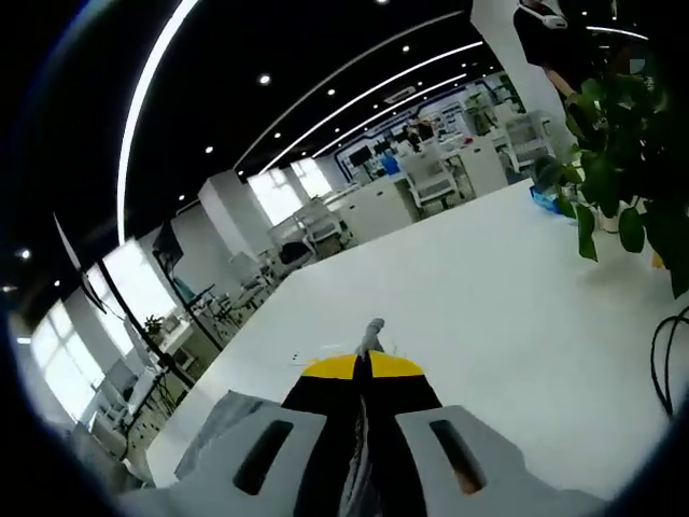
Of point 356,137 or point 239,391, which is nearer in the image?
point 239,391

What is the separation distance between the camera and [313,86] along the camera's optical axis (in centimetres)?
310.1

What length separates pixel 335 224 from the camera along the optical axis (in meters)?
2.92

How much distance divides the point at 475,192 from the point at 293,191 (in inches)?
188.48

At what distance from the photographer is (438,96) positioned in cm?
480.0

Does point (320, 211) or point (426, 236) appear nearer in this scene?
point (426, 236)

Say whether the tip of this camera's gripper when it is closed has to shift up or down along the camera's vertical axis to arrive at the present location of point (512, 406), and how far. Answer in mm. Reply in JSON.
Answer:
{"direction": "down", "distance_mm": 121}

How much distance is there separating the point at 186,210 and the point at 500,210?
222.09 inches

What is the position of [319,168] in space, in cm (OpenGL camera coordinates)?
(-98.0, 220.2, -570.0)

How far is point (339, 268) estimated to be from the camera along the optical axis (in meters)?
0.88

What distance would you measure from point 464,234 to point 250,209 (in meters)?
4.72

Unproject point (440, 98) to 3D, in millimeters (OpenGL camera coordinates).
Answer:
(2258, 4116, -4819)

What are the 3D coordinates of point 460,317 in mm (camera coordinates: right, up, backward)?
(175, -110, -348)

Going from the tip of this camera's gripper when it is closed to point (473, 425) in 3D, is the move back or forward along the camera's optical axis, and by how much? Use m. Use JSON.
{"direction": "back", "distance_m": 0.079}

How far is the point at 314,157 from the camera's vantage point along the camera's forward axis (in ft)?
18.79

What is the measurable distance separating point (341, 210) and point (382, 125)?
391.4 centimetres

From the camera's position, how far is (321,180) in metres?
5.70

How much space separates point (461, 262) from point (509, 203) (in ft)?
0.99

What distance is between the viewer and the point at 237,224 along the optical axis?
13.366ft

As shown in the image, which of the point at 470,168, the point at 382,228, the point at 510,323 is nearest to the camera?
the point at 510,323

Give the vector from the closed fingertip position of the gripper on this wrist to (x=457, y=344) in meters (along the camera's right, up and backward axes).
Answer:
(0.142, -0.085, -0.178)

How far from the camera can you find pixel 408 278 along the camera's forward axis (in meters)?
0.55

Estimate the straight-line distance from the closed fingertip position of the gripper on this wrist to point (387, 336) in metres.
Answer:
0.30

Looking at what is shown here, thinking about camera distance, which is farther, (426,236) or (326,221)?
(326,221)

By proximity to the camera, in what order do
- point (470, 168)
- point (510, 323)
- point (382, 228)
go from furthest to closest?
point (382, 228) → point (470, 168) → point (510, 323)

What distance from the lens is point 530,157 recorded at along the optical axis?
1668mm

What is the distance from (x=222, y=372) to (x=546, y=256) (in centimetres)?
93.3
